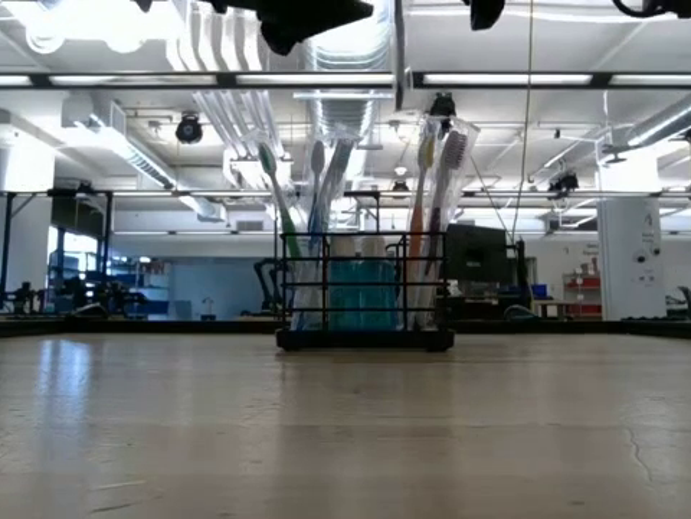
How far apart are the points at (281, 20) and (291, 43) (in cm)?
2.9
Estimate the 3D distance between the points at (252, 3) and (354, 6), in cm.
9.6
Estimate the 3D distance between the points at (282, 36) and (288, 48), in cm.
1.8
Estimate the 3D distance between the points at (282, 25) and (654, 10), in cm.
31.8
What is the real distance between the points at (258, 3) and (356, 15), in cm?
9.4
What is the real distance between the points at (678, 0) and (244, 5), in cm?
36.4
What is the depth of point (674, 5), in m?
0.386
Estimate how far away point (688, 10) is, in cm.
38.6
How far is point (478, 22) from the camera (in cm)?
45.5
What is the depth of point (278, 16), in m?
0.456
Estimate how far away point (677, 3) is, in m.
0.383
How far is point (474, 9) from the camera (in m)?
0.472
